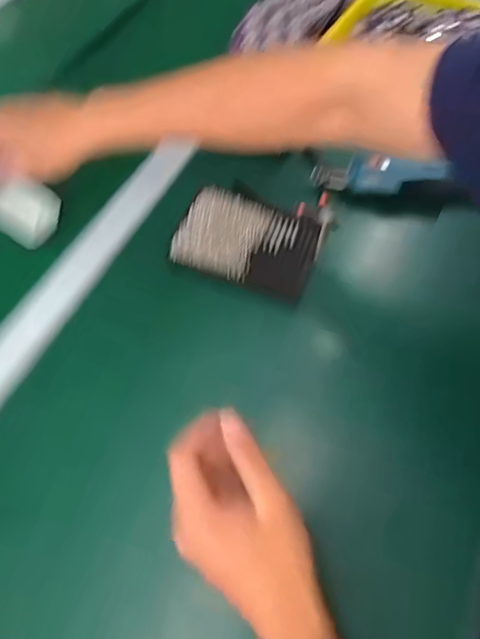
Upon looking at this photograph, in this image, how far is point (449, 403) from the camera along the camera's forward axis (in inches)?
20.52

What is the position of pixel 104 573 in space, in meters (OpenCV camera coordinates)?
(-0.120, 0.220, 0.474)

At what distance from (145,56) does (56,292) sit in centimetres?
91.3

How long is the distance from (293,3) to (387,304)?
41.5 centimetres

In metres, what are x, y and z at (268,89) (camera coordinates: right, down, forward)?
(0.022, -0.177, 0.348)

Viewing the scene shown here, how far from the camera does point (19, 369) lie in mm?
509

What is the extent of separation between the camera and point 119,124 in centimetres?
41.4

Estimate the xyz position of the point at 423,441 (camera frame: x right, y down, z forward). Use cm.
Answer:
(19.1, 12.2, 53.0)

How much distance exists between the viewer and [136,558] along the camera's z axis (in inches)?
19.26

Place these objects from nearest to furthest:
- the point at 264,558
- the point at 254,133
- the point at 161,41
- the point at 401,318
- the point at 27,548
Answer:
the point at 264,558, the point at 254,133, the point at 27,548, the point at 401,318, the point at 161,41

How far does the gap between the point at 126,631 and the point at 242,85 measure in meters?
0.456

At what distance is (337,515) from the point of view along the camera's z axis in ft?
1.746

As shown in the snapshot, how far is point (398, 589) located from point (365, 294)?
27.6 cm

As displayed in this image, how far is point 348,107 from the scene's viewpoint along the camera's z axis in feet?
1.085

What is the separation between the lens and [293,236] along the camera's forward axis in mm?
478

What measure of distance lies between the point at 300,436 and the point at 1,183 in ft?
1.340

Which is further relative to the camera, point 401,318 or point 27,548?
point 401,318

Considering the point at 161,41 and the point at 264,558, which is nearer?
the point at 264,558

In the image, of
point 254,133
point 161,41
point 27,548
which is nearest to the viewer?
point 254,133

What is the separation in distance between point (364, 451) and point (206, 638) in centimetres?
22.1

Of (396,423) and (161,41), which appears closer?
(396,423)

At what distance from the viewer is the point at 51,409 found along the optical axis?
51.7 cm

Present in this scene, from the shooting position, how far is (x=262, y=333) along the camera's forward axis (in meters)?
0.544
